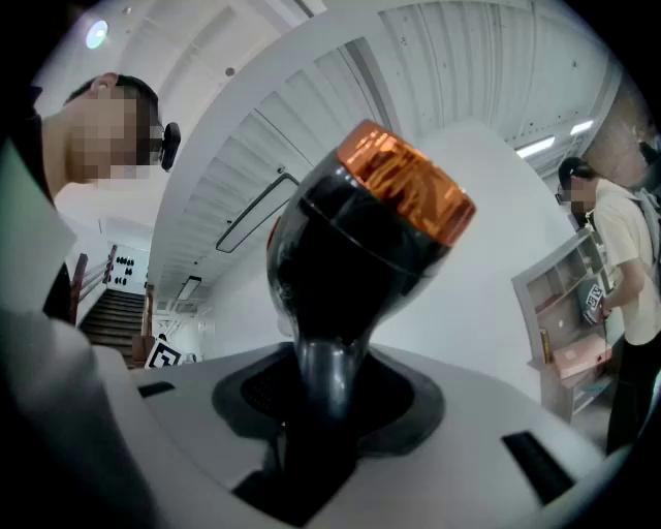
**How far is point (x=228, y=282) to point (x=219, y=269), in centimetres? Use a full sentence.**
The real-world distance between point (x=228, y=282) and point (x=219, y=269) is approximately 28cm.

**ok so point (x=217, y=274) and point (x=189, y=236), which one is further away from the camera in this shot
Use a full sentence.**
In this photo, of point (x=217, y=274) and point (x=189, y=236), the more distant one is point (x=217, y=274).

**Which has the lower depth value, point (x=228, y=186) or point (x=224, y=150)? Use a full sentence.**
Of point (x=228, y=186) and point (x=224, y=150), the shallower in depth is point (x=224, y=150).

